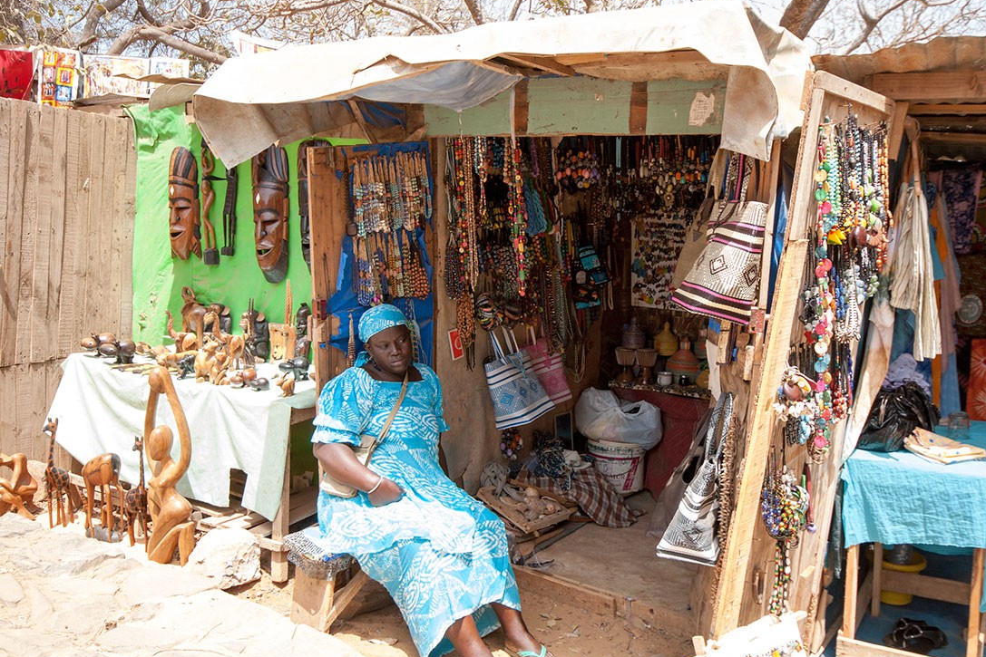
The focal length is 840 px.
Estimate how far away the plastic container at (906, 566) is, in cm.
463.3
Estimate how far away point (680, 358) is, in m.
6.359
